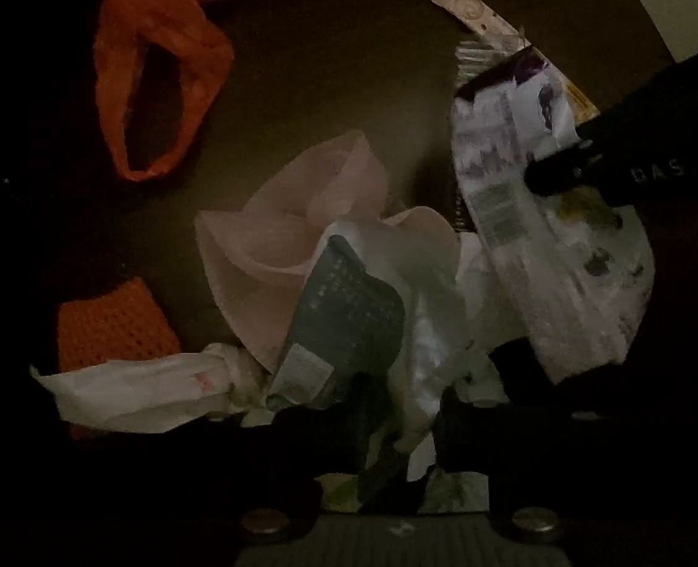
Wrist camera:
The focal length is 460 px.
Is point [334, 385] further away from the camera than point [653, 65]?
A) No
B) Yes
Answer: A
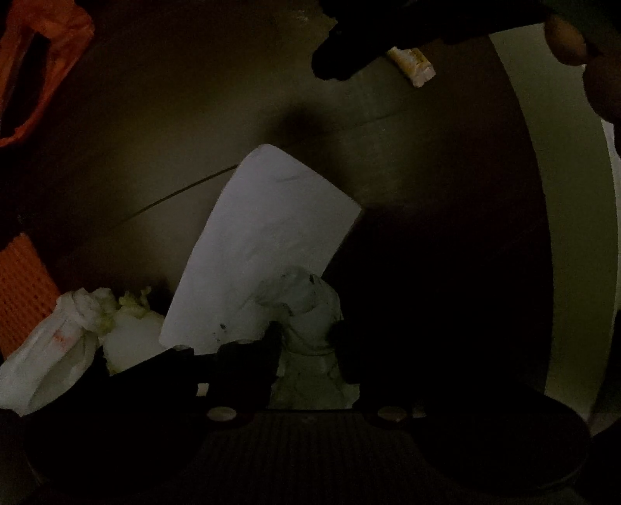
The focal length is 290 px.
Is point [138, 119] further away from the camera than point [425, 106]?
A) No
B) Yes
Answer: A
